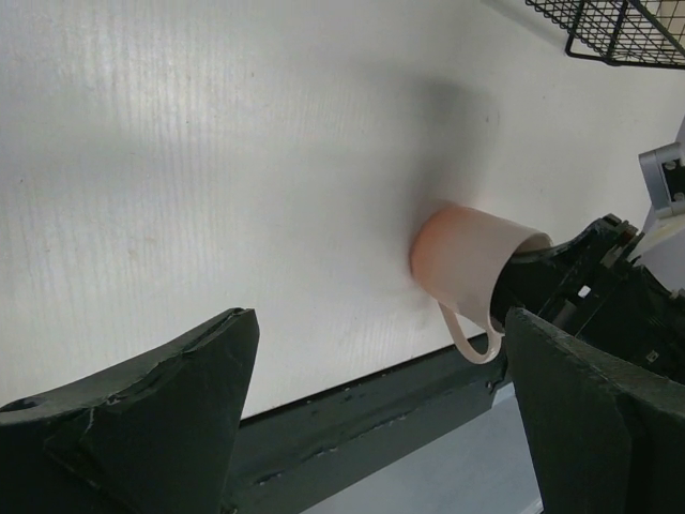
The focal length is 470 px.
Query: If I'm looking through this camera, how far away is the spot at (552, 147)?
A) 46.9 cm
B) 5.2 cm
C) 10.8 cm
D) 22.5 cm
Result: A
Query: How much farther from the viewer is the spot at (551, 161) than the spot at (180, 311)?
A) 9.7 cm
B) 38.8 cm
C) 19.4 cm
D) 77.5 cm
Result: C
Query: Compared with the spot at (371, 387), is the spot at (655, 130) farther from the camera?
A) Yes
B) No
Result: A
